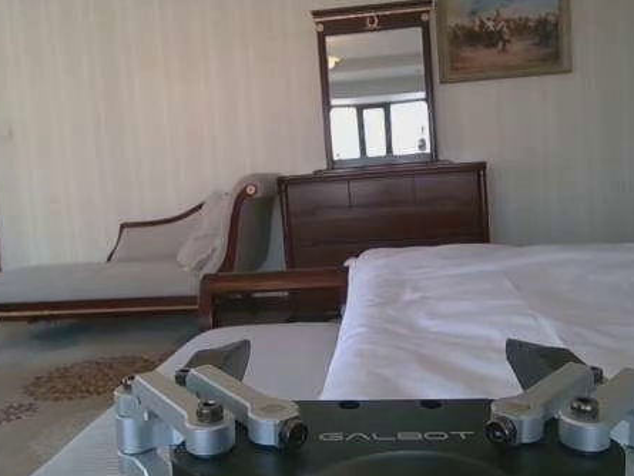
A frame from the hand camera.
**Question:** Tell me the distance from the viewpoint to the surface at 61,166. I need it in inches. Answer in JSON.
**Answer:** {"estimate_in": 153.8}

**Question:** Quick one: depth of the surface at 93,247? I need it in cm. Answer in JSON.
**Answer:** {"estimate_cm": 393.9}

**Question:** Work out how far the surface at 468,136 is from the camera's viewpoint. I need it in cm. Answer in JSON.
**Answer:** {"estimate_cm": 347.6}

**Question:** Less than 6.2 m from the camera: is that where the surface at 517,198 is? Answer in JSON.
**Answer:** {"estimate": true}

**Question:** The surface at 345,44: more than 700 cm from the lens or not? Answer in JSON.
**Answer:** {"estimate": false}

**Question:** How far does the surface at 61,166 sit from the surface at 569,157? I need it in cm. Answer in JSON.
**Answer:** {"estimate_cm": 334.4}

